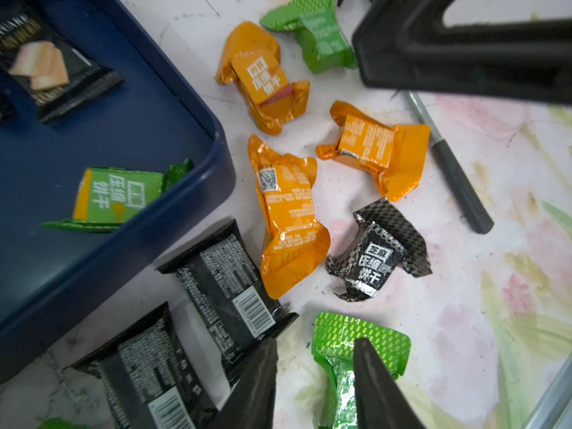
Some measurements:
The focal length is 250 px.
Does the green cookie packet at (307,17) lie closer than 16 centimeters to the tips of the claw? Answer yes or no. No.
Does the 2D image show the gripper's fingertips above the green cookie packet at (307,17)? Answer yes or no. No.
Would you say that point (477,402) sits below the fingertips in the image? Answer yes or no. Yes.
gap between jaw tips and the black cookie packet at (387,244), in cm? Roughly 9.7 centimeters.
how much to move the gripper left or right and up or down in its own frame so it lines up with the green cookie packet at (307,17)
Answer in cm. Left by 0.7 centimeters, then up by 13.2 centimeters.
